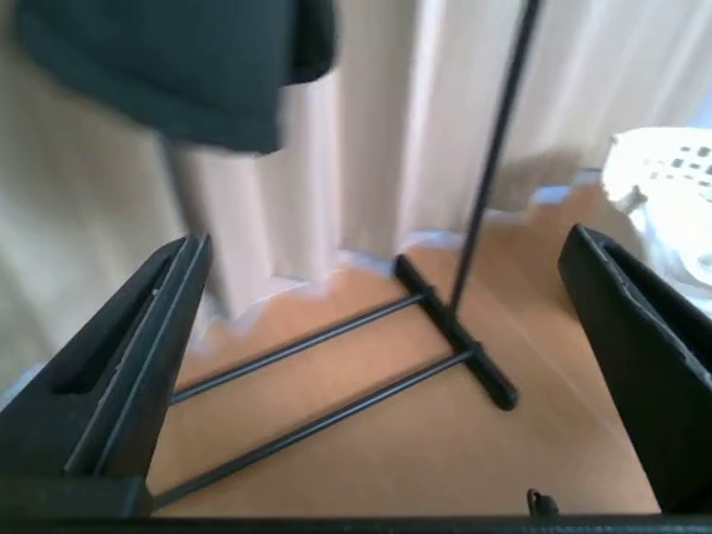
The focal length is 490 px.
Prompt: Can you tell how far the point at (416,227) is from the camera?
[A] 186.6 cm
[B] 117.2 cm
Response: [B] 117.2 cm

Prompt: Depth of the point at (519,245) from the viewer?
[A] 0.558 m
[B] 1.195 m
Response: [B] 1.195 m

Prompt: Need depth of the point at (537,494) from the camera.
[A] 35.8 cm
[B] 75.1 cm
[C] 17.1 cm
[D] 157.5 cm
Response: [B] 75.1 cm

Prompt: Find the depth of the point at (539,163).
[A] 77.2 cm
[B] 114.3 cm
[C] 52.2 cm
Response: [B] 114.3 cm

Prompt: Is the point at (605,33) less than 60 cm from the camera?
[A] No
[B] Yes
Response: [A] No

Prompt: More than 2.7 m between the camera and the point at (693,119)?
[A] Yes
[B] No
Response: [B] No

